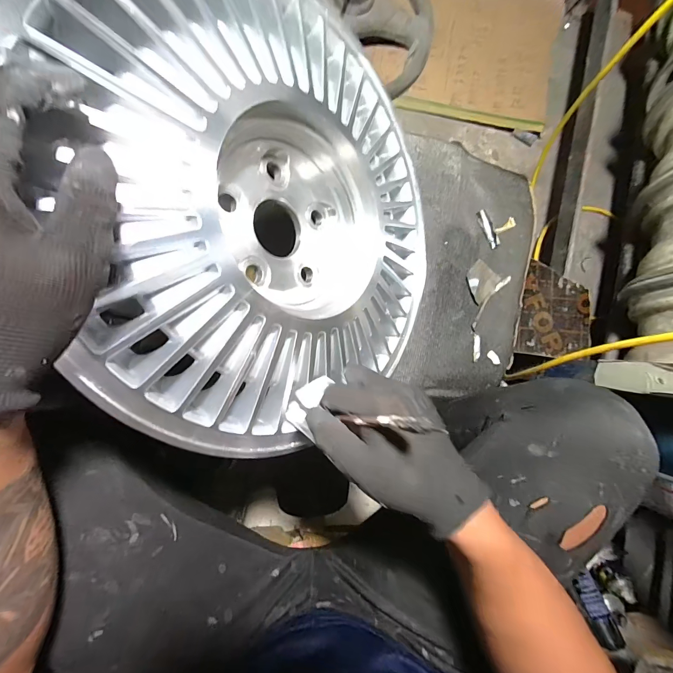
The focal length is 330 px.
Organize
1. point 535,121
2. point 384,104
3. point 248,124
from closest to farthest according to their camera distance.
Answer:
point 248,124, point 384,104, point 535,121

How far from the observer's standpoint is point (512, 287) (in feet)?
2.050

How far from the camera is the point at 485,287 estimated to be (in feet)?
2.021

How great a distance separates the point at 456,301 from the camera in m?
0.613

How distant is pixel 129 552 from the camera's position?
0.941 ft

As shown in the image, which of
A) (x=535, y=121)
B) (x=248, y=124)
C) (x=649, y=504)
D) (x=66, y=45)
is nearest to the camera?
(x=66, y=45)

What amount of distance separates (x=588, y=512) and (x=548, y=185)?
2.835 ft

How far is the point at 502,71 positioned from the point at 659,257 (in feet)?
2.099

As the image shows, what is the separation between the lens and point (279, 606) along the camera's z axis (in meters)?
0.391

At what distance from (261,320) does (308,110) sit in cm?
19.5

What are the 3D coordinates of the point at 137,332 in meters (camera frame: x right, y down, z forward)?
(-0.131, -0.002, 0.215)

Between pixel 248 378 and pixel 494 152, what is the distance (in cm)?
91.6

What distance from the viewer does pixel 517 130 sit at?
0.839 metres

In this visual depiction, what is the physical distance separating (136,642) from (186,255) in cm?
33.8

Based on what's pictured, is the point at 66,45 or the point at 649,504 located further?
the point at 649,504

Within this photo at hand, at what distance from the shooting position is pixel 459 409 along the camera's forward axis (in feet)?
1.504

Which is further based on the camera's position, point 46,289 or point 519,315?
point 519,315

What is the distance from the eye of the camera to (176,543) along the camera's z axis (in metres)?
0.327

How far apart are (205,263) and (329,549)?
1.401ft

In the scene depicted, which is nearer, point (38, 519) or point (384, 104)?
point (38, 519)

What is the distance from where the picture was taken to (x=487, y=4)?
2.851 feet

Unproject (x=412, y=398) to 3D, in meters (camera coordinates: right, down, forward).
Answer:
(0.059, 0.048, 0.254)

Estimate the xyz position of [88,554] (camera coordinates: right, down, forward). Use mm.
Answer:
(-199, 175, 262)
